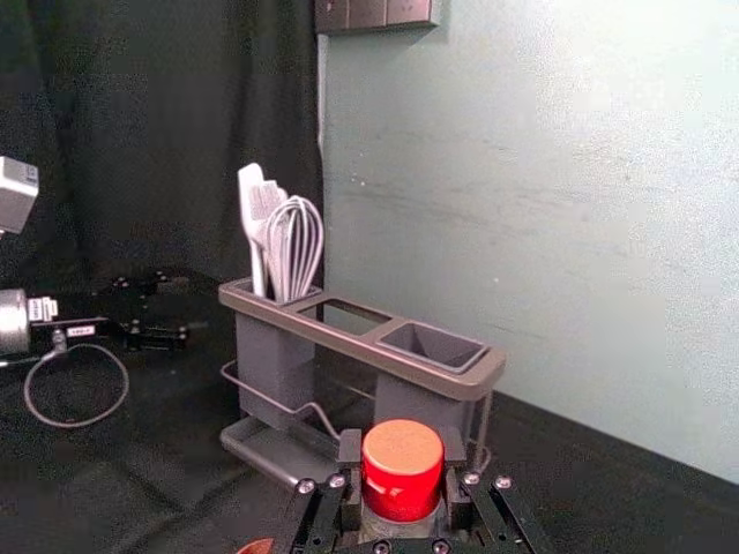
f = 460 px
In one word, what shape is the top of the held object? Round
Estimate how far from the lens the surface at (228, 27) is. 84.3 centimeters
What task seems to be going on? The gripper seems to be moving a red-topped container near a utensil holder, perhaps to place it there.
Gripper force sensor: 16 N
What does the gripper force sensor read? The gripper force sensor reads 16 N.
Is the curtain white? No, it's black.
